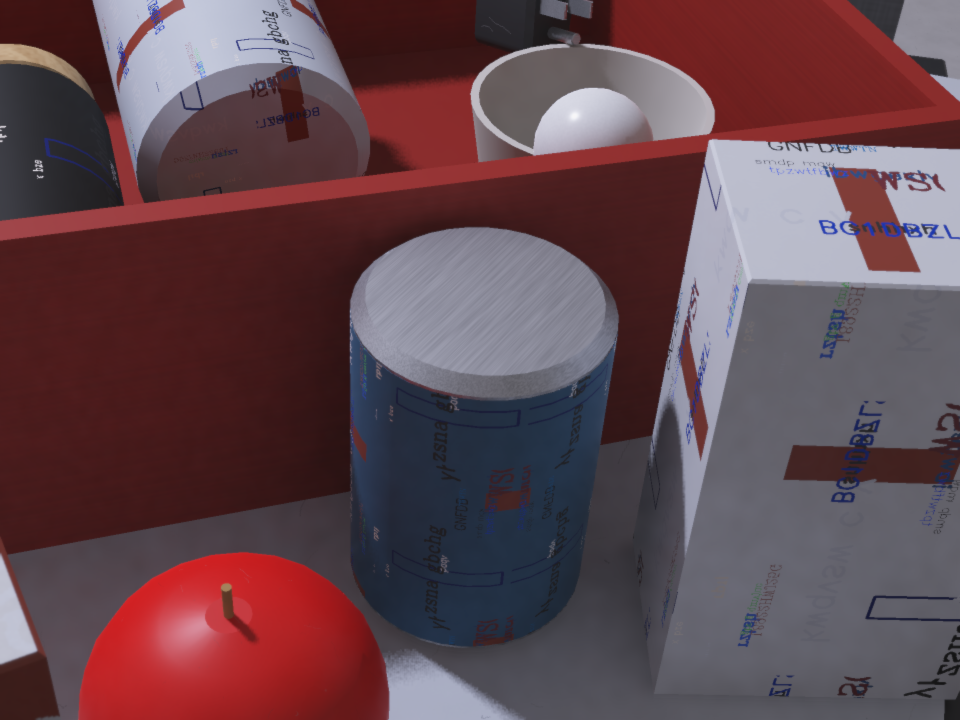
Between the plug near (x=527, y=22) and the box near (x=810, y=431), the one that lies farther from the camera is the plug.
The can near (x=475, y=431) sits 36.2 cm from the camera.
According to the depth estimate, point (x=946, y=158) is 36.2 cm from the camera.
